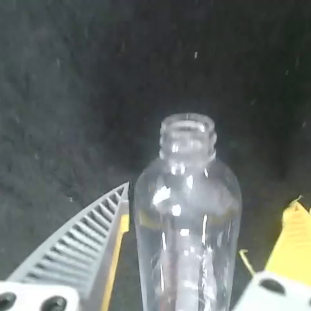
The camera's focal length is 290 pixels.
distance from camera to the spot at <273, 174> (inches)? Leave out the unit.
5.3
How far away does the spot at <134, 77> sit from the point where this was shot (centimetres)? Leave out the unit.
11.4
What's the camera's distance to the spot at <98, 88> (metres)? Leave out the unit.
0.116
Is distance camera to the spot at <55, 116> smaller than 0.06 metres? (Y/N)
N
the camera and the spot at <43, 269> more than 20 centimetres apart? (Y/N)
N
